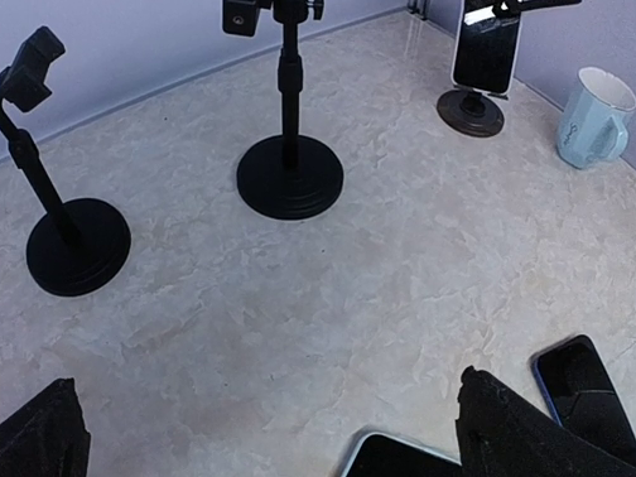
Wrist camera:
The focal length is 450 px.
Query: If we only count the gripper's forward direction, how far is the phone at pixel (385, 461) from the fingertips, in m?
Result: Approximately 0.094 m.
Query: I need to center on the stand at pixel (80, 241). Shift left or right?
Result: Left.
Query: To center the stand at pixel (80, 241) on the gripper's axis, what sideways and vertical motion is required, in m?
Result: Left 0.181 m, down 0.142 m.
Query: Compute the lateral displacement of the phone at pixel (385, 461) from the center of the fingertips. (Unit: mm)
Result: Right 86 mm.
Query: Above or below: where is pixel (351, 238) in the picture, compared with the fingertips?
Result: Above.
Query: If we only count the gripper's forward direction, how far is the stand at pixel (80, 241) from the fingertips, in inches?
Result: Approximately 11.1 in.
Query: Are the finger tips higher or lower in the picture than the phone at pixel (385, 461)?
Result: Higher.
